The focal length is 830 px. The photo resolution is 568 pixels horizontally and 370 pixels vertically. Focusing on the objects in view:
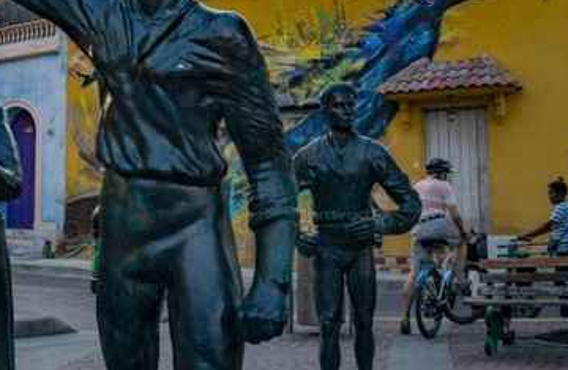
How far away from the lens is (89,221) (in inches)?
769

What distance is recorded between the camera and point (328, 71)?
1680cm

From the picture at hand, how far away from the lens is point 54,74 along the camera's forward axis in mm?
20188

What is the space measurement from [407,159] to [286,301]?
1386 cm

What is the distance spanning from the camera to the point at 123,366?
2167mm

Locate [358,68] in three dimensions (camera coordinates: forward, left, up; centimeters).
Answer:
(1653, -145, 230)

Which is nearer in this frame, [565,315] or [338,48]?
[565,315]

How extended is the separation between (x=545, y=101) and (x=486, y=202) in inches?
80.3

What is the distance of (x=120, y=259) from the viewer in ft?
7.07

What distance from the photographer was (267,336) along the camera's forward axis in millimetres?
2064

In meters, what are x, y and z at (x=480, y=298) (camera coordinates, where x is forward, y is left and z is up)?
(7.41, -1.63, -0.95)

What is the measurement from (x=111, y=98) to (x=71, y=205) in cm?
1810

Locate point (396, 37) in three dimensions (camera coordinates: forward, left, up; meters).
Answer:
(16.24, -2.14, 2.86)

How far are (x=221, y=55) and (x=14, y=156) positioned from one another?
220cm

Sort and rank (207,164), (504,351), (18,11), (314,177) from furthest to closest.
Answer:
(18,11), (504,351), (314,177), (207,164)

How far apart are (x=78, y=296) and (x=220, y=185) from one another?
407 inches

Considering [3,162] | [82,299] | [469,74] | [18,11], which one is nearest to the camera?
[3,162]

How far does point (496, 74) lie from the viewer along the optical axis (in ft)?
49.5

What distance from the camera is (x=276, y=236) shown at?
84.8 inches

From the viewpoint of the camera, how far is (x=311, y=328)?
8.83 m

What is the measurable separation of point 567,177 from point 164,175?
13.9 meters

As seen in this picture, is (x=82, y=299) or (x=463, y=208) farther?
(x=463, y=208)

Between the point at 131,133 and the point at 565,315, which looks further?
the point at 565,315
